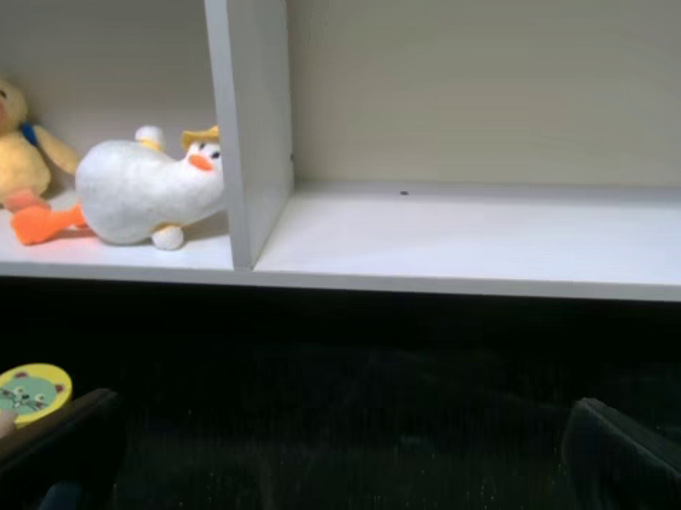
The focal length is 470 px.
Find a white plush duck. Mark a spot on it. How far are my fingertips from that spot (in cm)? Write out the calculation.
Where the fingertips would meet: at (346, 402), depth ≈ 9.9 cm
White plush duck: at (151, 193), depth ≈ 32.1 cm
Forward = object depth - fingertip depth = 32.1 - 9.9 = 22.2 cm
Right of the fingertips ≈ -13.5 cm
Down from the fingertips ≈ -7.7 cm
Total distance = √(forward² + right² + down²) = √(22.2² + (-13.5)² + (-7.7)²) = 27.1 cm
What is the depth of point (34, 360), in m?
0.38
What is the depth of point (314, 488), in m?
0.27
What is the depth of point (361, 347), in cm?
38.9
